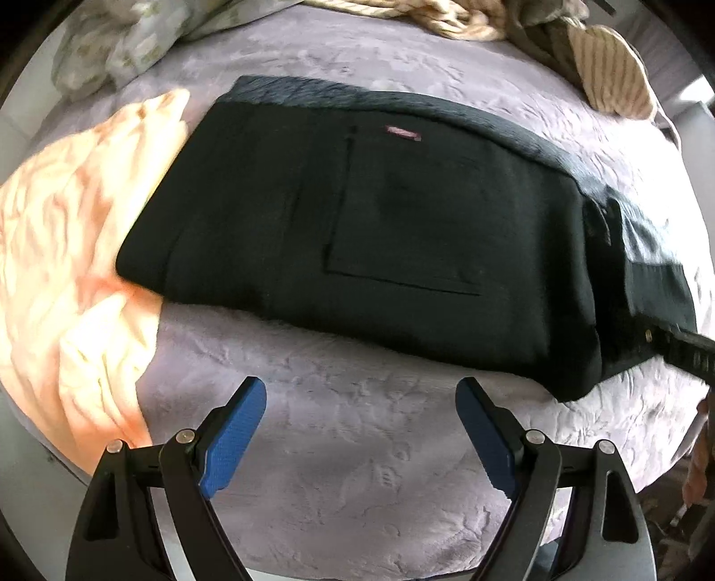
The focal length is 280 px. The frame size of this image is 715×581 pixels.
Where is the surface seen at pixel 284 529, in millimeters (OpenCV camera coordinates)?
(-58, 171, 153)

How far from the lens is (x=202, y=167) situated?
0.506 feet

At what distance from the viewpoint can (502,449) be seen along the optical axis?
0.220 ft

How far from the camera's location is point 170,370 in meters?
0.163

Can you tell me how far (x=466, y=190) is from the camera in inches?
6.88

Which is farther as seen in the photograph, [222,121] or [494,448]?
[222,121]

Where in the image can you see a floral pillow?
[120, 40]

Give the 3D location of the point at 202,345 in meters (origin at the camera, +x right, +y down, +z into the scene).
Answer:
(-0.109, 0.027, 0.166)

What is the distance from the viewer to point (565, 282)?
181mm

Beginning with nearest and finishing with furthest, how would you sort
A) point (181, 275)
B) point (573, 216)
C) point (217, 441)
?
point (217, 441), point (181, 275), point (573, 216)

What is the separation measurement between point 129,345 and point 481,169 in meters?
0.294

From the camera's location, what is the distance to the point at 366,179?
163mm

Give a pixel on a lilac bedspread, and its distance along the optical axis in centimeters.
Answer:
[339,447], 16.9 centimeters

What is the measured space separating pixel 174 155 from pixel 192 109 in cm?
5.9

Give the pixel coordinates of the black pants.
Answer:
(380,233)

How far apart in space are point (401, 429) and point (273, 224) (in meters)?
0.155

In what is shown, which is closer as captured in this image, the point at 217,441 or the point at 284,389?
the point at 217,441

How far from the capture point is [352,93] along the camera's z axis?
168 mm

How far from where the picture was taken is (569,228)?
0.185 m

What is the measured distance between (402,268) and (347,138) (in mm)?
99

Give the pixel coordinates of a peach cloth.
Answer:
(67, 250)
